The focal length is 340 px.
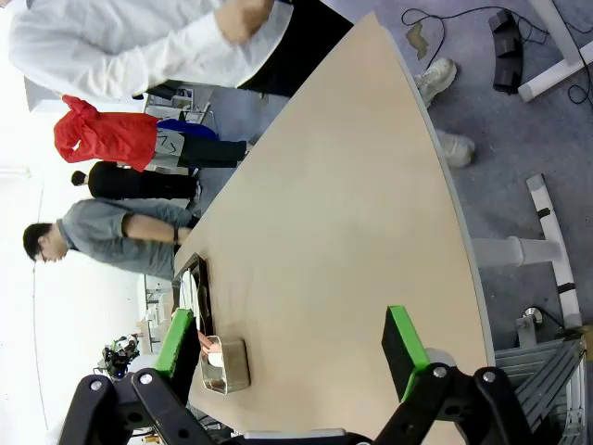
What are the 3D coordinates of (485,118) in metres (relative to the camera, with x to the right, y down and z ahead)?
(0.668, -0.387, 1.017)

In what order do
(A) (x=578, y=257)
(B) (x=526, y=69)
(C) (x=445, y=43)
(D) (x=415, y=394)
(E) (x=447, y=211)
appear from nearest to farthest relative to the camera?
(D) (x=415, y=394) < (E) (x=447, y=211) < (A) (x=578, y=257) < (B) (x=526, y=69) < (C) (x=445, y=43)

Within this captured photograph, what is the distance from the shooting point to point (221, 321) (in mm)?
787

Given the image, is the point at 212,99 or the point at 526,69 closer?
the point at 526,69

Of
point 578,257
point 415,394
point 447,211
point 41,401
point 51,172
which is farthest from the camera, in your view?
point 51,172

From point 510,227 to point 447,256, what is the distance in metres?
0.862

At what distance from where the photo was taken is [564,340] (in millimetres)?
637

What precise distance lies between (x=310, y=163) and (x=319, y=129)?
0.051m

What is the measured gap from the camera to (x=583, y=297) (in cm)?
71.0

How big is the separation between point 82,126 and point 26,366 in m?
4.115

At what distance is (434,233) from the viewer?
0.985ft

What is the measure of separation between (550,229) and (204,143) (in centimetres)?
252.2

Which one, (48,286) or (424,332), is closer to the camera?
(424,332)

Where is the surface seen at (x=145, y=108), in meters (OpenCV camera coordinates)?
(-2.197, -1.722, 4.297)

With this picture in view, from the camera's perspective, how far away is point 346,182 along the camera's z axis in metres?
0.414

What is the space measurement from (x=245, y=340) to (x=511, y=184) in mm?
940

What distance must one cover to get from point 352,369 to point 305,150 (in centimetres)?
31.6

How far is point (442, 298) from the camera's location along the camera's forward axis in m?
0.289

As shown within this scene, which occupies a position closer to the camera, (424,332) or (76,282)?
(424,332)

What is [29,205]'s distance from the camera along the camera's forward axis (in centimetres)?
442.8

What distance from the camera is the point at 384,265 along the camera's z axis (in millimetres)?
355

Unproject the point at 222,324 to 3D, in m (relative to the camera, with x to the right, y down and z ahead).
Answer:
(-0.184, 0.238, 0.786)

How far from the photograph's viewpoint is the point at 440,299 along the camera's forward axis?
0.290m
